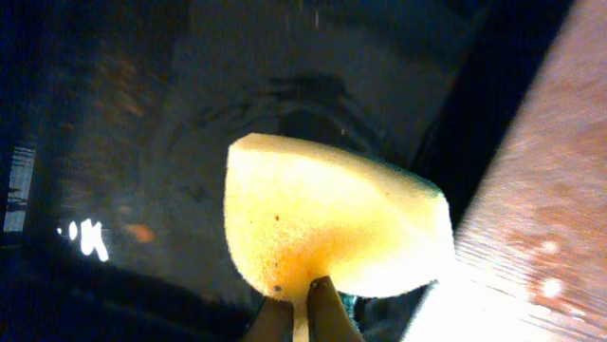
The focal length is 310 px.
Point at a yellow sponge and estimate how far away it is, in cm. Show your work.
Position in the image: (331, 223)
Endpoints: (224, 213), (452, 235)
Size in the image = √((452 − 224)² + (235 − 213)²) = 229 px
Actual size ≈ 5.8 cm
Distance = focal length × actual size ÷ size in the image = 310 × 5.8 ÷ 229 = 7.9 cm
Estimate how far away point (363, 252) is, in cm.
7.4
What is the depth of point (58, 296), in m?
0.162
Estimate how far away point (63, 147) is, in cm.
14.6
